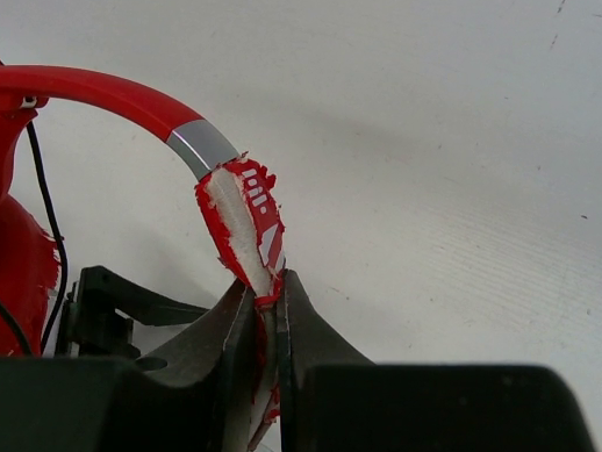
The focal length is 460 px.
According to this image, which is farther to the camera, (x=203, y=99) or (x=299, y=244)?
(x=203, y=99)

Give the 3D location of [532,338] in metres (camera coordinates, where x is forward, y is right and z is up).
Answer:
(0.358, 0.182, -0.089)

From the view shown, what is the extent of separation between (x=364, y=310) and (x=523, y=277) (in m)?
0.133

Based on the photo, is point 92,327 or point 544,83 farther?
point 544,83

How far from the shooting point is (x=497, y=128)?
39.8cm

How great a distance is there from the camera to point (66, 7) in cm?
61.2

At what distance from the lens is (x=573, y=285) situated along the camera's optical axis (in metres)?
0.356

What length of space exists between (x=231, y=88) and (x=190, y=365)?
1.509 ft

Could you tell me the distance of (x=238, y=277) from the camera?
0.121 metres

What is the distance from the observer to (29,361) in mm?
35

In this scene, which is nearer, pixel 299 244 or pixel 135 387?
pixel 135 387

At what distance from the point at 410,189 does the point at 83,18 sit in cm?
49.7

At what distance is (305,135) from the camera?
457mm

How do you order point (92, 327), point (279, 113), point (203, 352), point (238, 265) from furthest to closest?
point (279, 113), point (92, 327), point (238, 265), point (203, 352)

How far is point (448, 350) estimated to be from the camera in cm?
37.7

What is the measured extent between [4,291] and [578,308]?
377 mm

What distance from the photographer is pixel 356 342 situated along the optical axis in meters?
0.402

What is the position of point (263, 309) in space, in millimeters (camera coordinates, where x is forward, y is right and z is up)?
(120, -10, -22)

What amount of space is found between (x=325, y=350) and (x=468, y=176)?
350mm

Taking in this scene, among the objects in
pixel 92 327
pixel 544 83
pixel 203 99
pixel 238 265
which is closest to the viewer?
pixel 238 265

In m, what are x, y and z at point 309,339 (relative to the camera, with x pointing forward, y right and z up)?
(0.091, 0.002, -0.023)

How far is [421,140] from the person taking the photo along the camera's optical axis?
0.418 meters

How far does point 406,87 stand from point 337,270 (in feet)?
0.603
